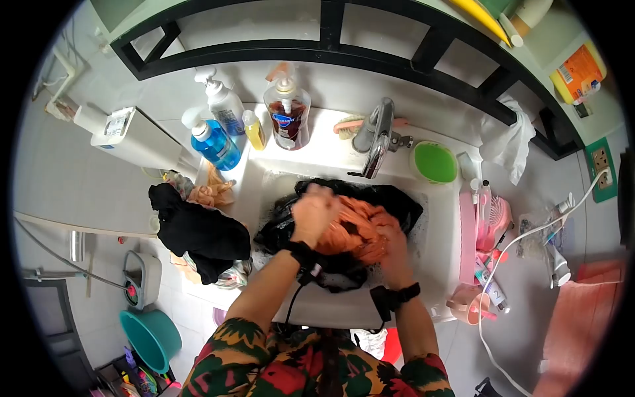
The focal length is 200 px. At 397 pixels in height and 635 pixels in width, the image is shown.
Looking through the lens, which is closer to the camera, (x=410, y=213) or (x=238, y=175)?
(x=238, y=175)

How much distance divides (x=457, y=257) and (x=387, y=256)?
0.230 metres

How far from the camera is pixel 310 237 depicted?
380 millimetres

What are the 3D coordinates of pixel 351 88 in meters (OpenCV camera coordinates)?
(0.059, -0.238, 0.396)

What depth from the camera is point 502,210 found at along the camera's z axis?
13.85 inches

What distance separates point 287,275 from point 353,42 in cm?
40.0

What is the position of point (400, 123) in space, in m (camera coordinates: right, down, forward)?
(0.188, -0.184, 0.454)

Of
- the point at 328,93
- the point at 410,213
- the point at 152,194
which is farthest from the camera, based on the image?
the point at 410,213

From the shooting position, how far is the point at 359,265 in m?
0.504

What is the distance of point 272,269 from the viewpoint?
319 millimetres

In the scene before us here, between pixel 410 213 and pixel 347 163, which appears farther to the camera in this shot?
pixel 410 213

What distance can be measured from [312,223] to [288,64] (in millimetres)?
285

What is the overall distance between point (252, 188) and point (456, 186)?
535mm

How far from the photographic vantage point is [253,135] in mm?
393

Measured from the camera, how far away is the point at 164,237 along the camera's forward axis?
0.907ft

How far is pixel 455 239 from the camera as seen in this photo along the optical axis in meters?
0.447

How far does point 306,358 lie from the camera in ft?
0.712

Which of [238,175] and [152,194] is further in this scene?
[238,175]

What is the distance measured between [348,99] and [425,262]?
476 mm

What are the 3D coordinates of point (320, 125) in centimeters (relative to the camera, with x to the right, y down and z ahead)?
(-0.9, -17.3, 46.7)

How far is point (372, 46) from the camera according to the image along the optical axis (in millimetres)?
243

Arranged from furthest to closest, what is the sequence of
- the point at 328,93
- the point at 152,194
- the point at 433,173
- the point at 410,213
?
1. the point at 410,213
2. the point at 433,173
3. the point at 328,93
4. the point at 152,194

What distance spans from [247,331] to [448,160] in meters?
0.570
